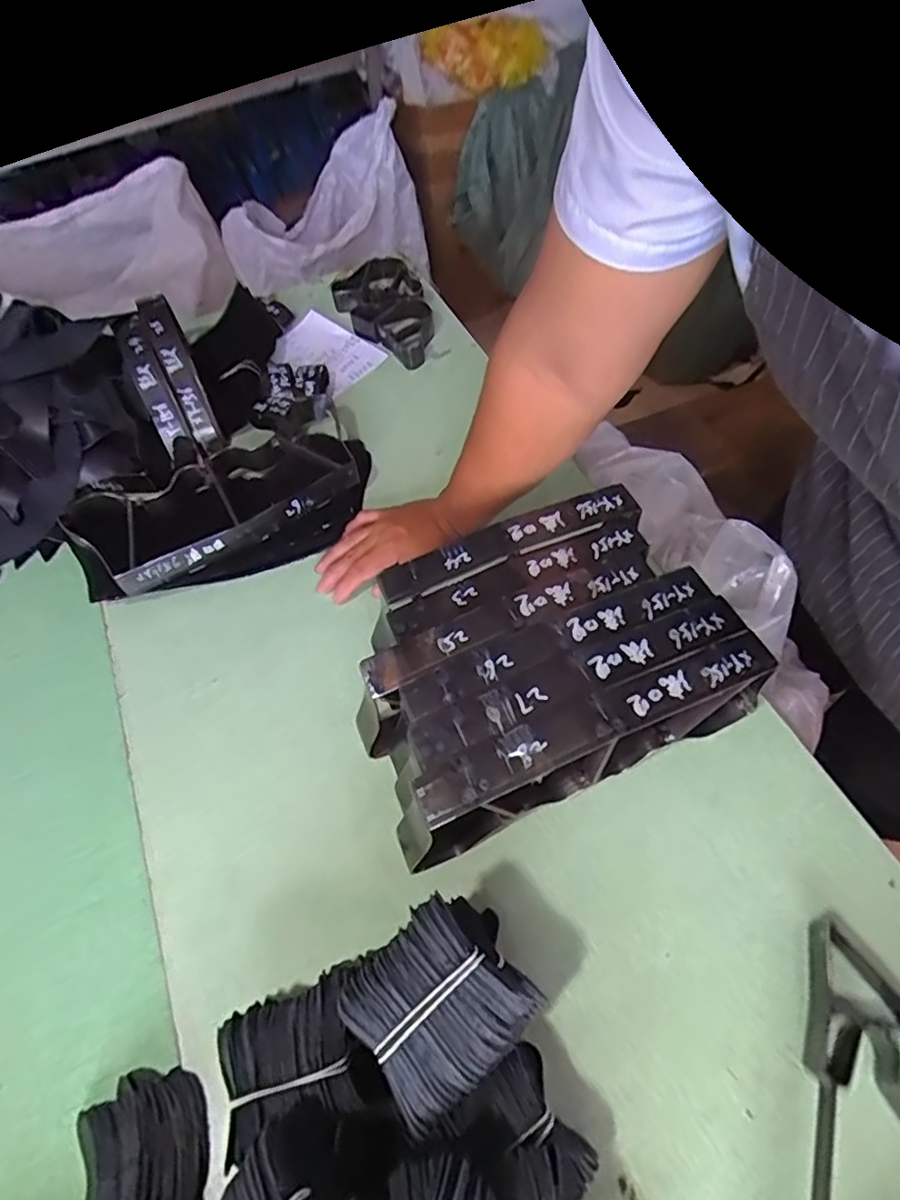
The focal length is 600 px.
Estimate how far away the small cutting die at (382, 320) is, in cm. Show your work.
Edge pixels: (352, 273), (423, 364)
True span ≈ 15.9 cm
Span in pixels = √((423 − 352)² + (364 − 273)²) = 115 px
Depth = focal length × true span ÷ span in pixels = 600 × 15.9 ÷ 115 = 83.0 cm
